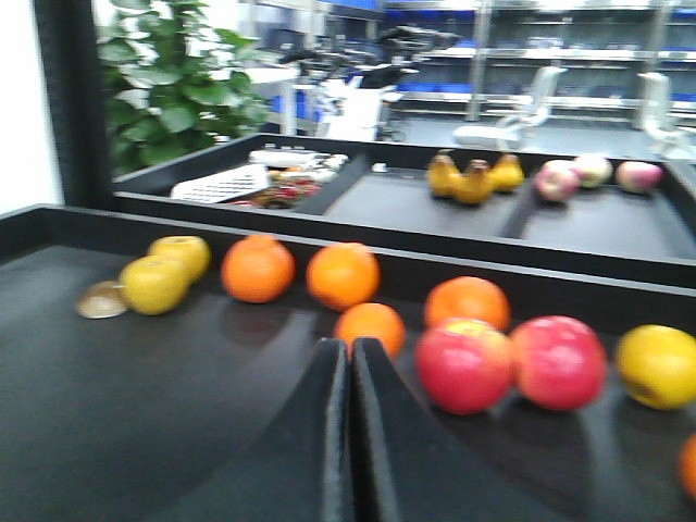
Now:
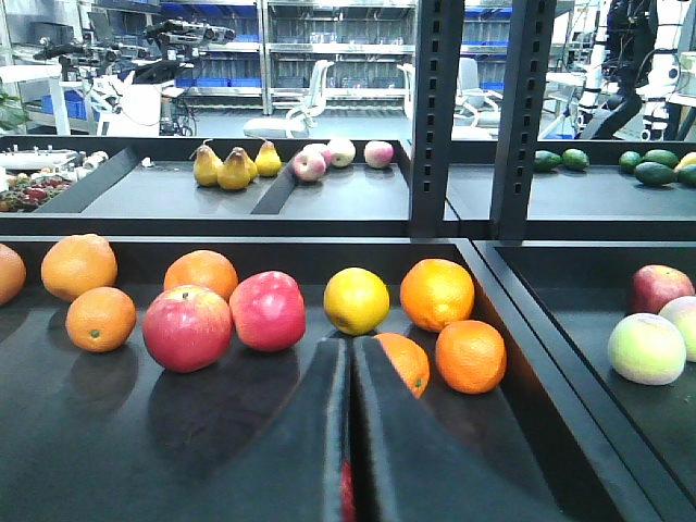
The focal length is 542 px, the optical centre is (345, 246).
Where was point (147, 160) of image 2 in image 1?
[380, 165]
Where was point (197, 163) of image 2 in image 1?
[434, 173]
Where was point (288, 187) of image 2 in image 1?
[529, 207]
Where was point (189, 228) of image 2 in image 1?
[441, 246]
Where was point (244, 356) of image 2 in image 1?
[517, 406]
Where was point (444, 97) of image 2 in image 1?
out of view
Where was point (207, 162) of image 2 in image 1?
[445, 173]
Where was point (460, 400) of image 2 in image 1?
out of view
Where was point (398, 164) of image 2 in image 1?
[663, 191]
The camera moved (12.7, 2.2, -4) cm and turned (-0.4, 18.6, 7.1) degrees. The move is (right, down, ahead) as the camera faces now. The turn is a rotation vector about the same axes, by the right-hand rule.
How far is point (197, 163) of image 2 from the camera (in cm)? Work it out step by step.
In image 1: (434, 173)
Lens distortion: small
Corrected for the turn = (434, 173) rotated by (0.4, -18.6, -7.1) degrees = (247, 169)
Shift in x = 247 − 197 = 50 px
Pixels from centre = 247 − 345 = -98 px
Depth = (focal length × move right − pixels from centre × move ahead) / shift = (542 × 12.7 − (-98) × (-4)) / 50 = (6883.4 − 392) / 50 = 6491.4 / 50 = 129.8 cm
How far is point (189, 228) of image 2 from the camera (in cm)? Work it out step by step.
In image 1: (441, 246)
Lens distortion: small
Corrected for the turn = (441, 246) rotated by (0.4, -18.6, -7.1) degrees = (263, 241)
Shift in x = 263 − 189 = 74 px
Pixels from centre = 263 − 345 = -82 px
Depth = (focal length × move right − pixels from centre × move ahead) / shift = (542 × 12.7 − (-82) × (-4)) / 74 = (6883.4 − 328) / 74 = 6555.4 / 74 = 88.6 cm
